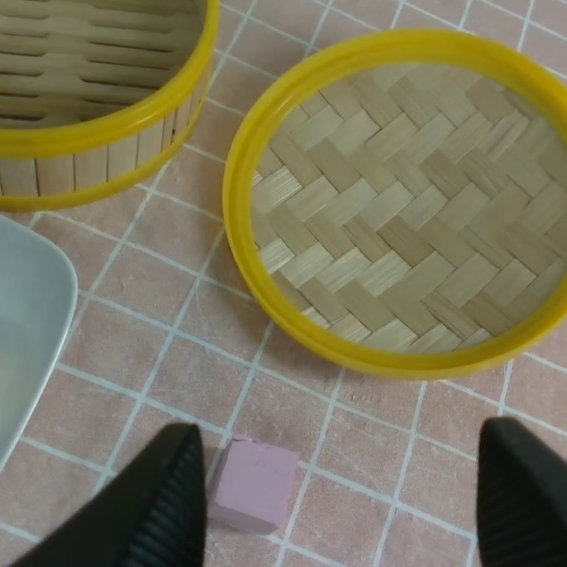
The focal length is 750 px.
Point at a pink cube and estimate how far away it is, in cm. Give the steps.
Location: (257, 468)
Endpoints: (241, 529), (265, 445)
Size in the image = √((265 − 241)² + (529 − 445)²) = 87 px
Actual size ≈ 4.3 cm
Depth = focal length × actual size ÷ size in the image = 750 × 4.3 ÷ 87 = 37.1 cm
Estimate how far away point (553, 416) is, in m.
0.451
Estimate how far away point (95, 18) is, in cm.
46.7
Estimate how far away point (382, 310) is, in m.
0.440
